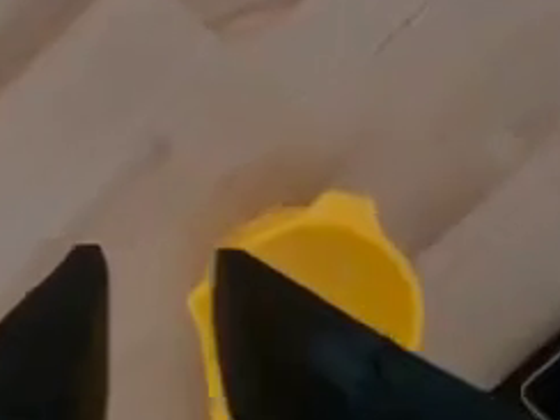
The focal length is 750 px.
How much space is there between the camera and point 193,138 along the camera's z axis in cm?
24.6

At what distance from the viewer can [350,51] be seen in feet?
0.824

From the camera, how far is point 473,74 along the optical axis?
0.865 feet

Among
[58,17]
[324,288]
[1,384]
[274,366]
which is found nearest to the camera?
[1,384]

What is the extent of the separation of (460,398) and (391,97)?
0.196 m

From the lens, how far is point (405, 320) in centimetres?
24.3

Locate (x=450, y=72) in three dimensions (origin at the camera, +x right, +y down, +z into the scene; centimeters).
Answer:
(5.4, -4.6, 26.1)

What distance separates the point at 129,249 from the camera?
25.0 centimetres

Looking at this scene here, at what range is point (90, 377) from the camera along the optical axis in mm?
80

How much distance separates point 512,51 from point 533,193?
50 mm

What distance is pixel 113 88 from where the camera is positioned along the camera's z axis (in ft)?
0.771

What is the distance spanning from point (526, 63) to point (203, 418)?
164 millimetres

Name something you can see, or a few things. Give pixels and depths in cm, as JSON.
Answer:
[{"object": "cup", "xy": [333, 269], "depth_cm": 24.2}]

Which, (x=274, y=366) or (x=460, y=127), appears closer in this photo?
(x=274, y=366)

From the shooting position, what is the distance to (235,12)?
0.238 meters

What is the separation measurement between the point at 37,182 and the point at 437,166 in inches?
5.30

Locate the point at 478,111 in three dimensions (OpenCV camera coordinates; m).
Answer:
(0.064, -0.033, 0.267)

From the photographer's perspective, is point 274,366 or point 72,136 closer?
point 274,366
